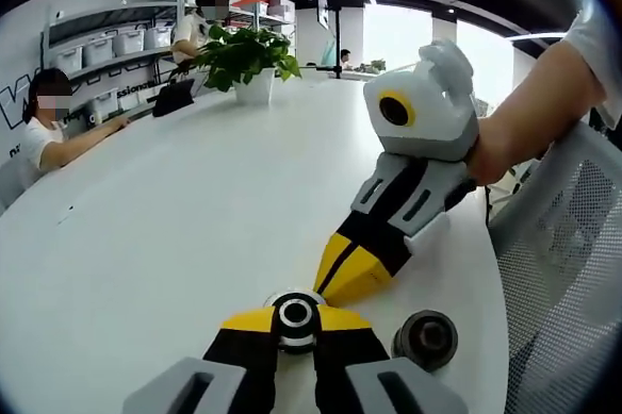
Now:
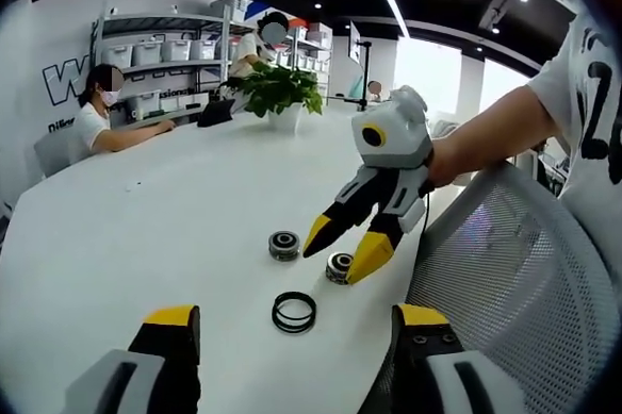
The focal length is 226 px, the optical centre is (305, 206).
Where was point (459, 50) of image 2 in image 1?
[429, 13]
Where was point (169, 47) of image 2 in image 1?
[122, 40]
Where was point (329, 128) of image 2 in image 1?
[309, 96]
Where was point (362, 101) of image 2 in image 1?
[336, 68]
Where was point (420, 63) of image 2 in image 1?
[389, 28]
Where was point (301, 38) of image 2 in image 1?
[263, 14]
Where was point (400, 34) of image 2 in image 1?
[367, 1]
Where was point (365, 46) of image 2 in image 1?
[335, 10]
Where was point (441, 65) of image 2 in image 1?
[411, 29]
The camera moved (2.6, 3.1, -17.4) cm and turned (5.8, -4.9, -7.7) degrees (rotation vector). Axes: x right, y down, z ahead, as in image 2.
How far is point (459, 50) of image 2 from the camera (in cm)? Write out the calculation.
Match in image 1: (429, 13)
Lens distortion: too large to triangulate
Depth by eye ~ 321.1 cm
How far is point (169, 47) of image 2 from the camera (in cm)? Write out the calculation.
Match in image 1: (122, 40)
Lens distortion: too large to triangulate
Depth by eye ~ 141.7 cm
